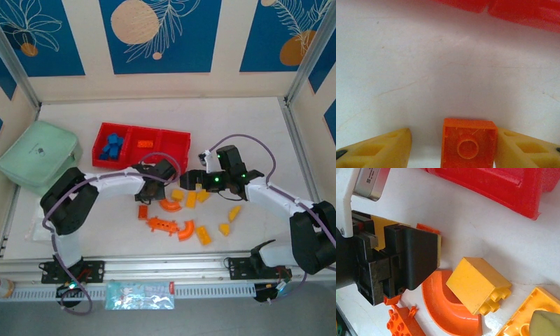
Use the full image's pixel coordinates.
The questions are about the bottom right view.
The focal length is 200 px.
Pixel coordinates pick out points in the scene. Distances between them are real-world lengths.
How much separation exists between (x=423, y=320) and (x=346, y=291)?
24.1cm

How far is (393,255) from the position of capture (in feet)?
0.528

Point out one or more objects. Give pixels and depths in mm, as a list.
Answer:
- yellow brick [477, 283]: 162 mm

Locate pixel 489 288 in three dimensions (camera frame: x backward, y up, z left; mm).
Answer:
(-155, -28, -31)

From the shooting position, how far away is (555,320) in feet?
0.273

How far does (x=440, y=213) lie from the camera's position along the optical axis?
235mm

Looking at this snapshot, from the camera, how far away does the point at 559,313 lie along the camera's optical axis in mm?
143

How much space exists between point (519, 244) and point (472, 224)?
5.3 cm

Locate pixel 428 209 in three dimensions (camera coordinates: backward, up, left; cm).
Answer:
(-24.9, 5.4, 2.5)

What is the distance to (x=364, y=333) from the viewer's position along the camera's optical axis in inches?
13.27

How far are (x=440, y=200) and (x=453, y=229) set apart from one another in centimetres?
4.3

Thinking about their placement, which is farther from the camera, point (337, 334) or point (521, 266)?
point (337, 334)

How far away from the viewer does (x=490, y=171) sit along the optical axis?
0.144 metres

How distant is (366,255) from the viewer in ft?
0.481

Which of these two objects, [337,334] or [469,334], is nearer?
[469,334]

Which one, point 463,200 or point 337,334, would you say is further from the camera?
point 337,334

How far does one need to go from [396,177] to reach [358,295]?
226 millimetres

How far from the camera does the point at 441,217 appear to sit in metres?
0.233
